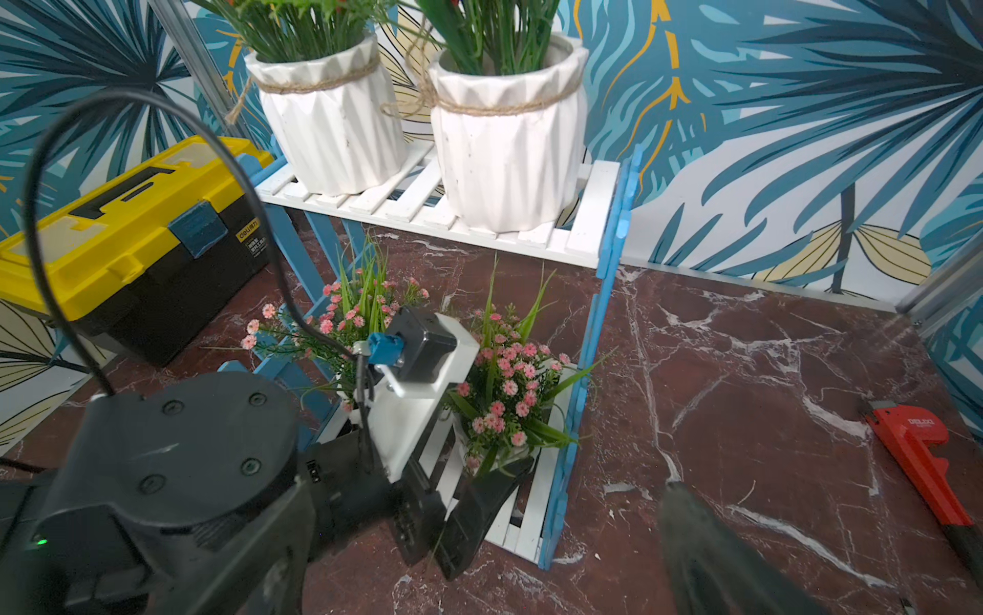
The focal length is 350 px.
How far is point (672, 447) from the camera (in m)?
0.398
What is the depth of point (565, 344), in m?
0.497
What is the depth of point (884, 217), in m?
0.457
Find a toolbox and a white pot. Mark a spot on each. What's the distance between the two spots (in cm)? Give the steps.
Toolbox: at (151, 250), depth ≈ 46.6 cm
White pot: at (510, 159), depth ≈ 18.2 cm
Offset in the image plane ≈ 46.4 cm
Depth offset = 46.6 − 18.2 = 28.4 cm
Total distance = √(offset in the image plane² + depth offset²) = √(46.4² + 28.4²) = 54.4 cm
